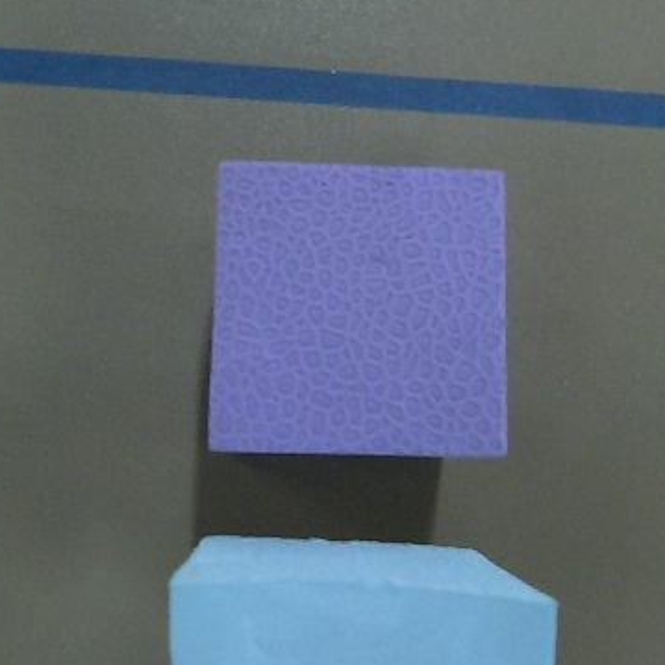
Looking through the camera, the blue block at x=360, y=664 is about 13.6 cm away.
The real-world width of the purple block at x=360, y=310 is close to 6.1 cm.
